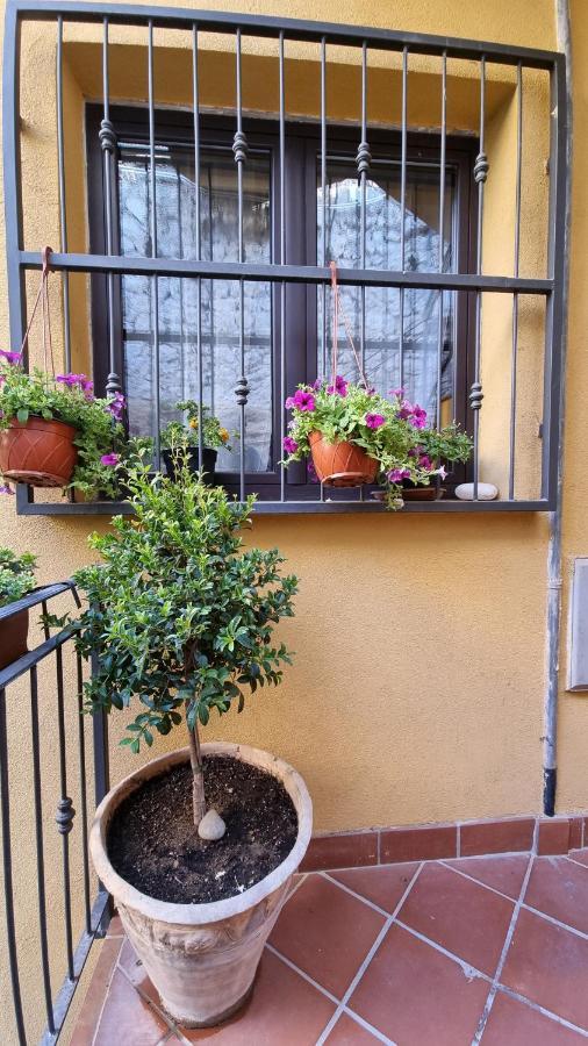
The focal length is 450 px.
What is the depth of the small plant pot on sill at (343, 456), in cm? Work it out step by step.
Opposite edges: (310, 450), (377, 471)
Actual size ≈ 19.1 cm
Apparent size = √((377 − 310)² + (471 − 450)²) = 70 px
Depth = focal length × actual size ÷ apparent size = 450 × 19.1 ÷ 70 = 122.8 cm
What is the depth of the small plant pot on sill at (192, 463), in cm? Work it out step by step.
Opposite edges: (161, 455), (216, 462)
Actual size ≈ 18.3 cm
Apparent size = √((216 − 161)² + (462 − 455)²) = 55 px
Depth = focal length × actual size ÷ apparent size = 450 × 18.3 ÷ 55 = 149.7 cm
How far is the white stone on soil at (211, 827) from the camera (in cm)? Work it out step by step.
Opposite edges: (212, 809), (212, 842)
Actual size ≈ 8.0 cm
Apparent size = 842 − 809 = 33 px
Depth = focal length × actual size ÷ apparent size = 450 × 8.0 ÷ 33 = 109.1 cm
